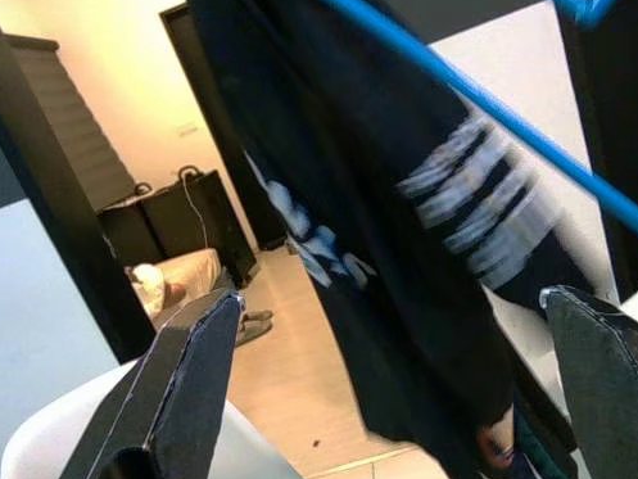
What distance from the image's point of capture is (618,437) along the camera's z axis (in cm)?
7.9

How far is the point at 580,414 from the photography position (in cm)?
9.2

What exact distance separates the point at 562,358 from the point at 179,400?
2.89 inches

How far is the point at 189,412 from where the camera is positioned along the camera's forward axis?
82 millimetres

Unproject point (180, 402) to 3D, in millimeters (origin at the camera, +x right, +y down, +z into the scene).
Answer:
(-21, 24, 79)

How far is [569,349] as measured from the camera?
98 mm

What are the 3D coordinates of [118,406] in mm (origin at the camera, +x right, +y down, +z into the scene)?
(-28, 23, 75)

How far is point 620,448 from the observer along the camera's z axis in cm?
7.8

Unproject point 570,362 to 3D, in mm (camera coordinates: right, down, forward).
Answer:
(49, 24, 97)

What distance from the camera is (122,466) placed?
0.224 feet

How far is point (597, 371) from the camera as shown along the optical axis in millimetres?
86

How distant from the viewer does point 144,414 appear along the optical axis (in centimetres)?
7.4

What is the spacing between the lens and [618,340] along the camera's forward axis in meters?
0.081
